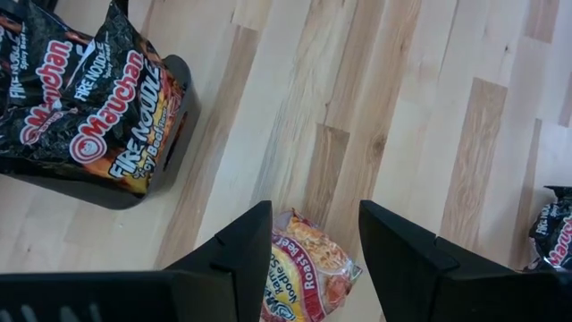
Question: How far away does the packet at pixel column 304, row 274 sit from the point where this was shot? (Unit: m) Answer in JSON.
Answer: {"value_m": 0.276}

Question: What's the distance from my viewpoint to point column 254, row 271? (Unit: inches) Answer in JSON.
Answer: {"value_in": 2.9}

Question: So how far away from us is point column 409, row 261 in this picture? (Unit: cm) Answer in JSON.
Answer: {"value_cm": 7.0}

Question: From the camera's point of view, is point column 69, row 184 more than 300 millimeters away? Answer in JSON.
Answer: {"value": false}

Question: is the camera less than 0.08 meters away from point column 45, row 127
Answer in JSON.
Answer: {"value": false}

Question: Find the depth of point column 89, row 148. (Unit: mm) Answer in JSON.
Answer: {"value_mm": 202}

